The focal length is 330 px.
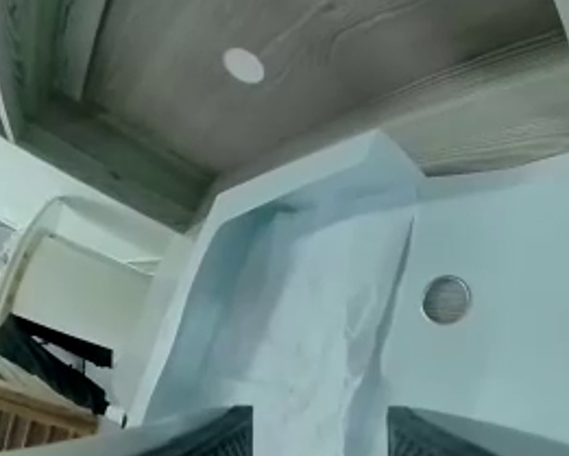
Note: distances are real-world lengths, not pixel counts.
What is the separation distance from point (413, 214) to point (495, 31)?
6.69 inches

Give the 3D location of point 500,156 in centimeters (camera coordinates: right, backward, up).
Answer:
(13.8, -18.4, 4.8)

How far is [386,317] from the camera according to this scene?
0.19 m

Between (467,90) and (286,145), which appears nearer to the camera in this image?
(467,90)

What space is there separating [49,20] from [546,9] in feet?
1.64

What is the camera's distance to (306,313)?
247mm

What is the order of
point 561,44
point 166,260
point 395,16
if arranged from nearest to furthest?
point 561,44
point 395,16
point 166,260

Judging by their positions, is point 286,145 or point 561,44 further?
point 286,145

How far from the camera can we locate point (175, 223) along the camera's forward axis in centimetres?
61.1

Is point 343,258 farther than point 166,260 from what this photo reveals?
No

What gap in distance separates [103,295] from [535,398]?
1.25 m

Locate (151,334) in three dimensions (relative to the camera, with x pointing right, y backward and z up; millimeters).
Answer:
(-227, -523, -178)

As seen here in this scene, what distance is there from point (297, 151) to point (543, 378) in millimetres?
357

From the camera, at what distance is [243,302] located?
12.52 inches

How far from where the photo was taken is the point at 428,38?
9.63 inches

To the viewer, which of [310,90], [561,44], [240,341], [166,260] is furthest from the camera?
[166,260]

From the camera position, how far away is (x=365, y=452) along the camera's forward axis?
0.518ft

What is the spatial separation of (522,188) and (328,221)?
15.4 centimetres

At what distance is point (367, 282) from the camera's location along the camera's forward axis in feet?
0.70

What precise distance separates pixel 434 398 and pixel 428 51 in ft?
0.90

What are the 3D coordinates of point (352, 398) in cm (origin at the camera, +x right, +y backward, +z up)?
(3.9, -17.9, -10.2)

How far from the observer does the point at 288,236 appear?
311mm

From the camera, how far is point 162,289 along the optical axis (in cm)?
58.2
